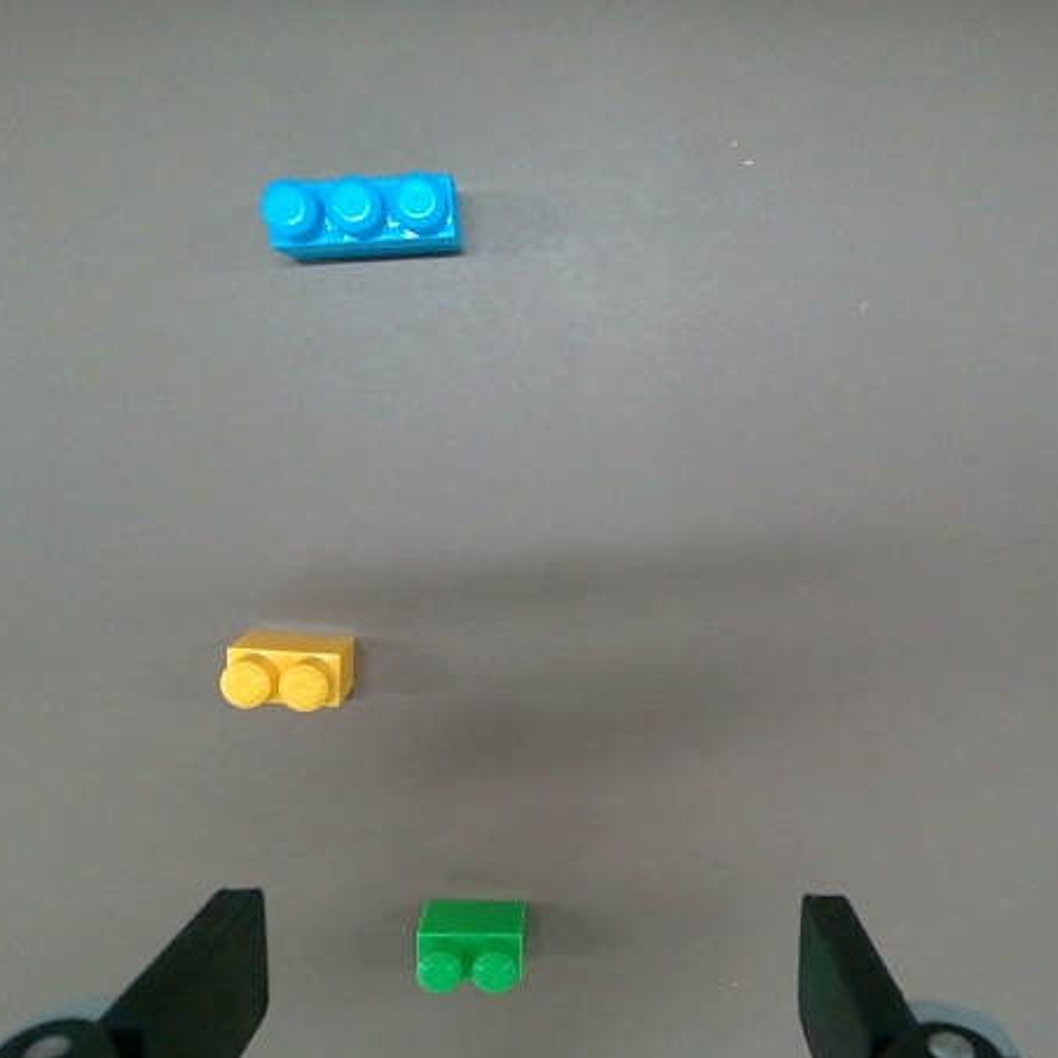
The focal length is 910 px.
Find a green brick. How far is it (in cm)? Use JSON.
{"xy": [473, 946], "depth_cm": 53.5}
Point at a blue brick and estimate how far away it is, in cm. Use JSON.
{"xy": [361, 216], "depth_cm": 44.6}
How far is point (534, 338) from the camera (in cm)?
50.9
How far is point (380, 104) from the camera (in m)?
0.48
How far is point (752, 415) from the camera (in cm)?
52.2
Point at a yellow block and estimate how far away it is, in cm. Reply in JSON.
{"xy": [291, 675], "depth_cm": 48.5}
